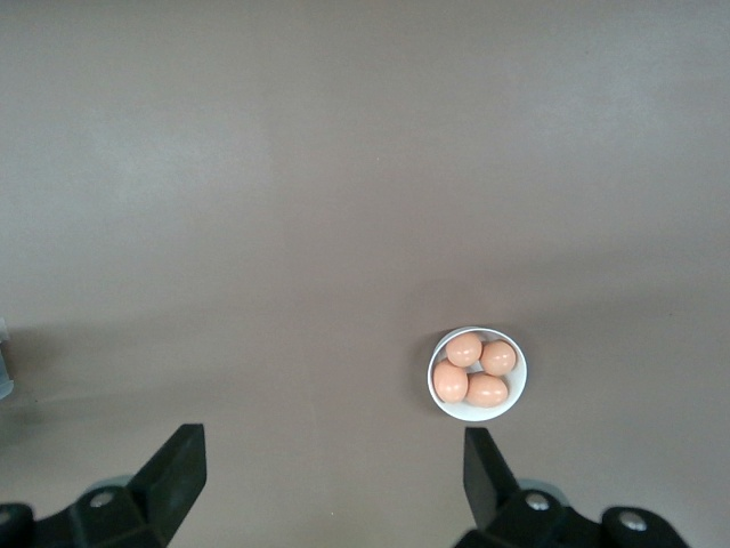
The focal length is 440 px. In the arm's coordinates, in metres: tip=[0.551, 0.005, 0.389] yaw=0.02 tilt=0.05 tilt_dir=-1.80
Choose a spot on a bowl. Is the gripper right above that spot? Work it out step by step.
Bowl: pixel (516, 379)
Going straight down, the gripper lands at: (359, 272)
Gap right in the image ≈ 0.188 m
Gap up in the image ≈ -0.127 m
Image right, in the arm's axes = (cos(yaw), sin(yaw)) = (cos(0.02), sin(0.02)) = (1.000, 0.020)
Image up, in the arm's axes = (-sin(yaw), cos(yaw)) = (-0.020, 1.000)
Move = gap right × image right + gap up × image up = 0.188 × (1.000, 0.020) + (-0.127) × (-0.020, 1.000) = (0.191, -0.123) m
Target = tip + move = (0.551, 0.005) + (0.191, -0.123) = (0.742, -0.118) m
Length of the move = √(0.191² + (-0.123)²) = 0.227 m
Lined up (within 0.02 m)? 0.227 ≥ 0.02, so no
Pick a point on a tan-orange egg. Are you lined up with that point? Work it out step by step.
Tan-orange egg: pixel (487, 391)
Going straight down, the gripper lands at: (359, 272)
Gap right in the image ≈ 0.145 m
Gap up in the image ≈ -0.128 m
Image right, in the arm's axes = (cos(yaw), sin(yaw)) = (cos(0.02), sin(0.02)) = (1.000, 0.020)
Image up, in the arm's axes = (-sin(yaw), cos(yaw)) = (-0.020, 1.000)
Move = gap right × image right + gap up × image up = 0.145 × (1.000, 0.020) + (-0.128) × (-0.020, 1.000) = (0.148, -0.125) m
Target = tip + move = (0.551, 0.005) + (0.148, -0.125) = (0.699, -0.120) m
Length of the move = √(0.148² + (-0.125)²) = 0.194 m
Lined up (within 0.02 m)? 0.194 ≥ 0.02, so no
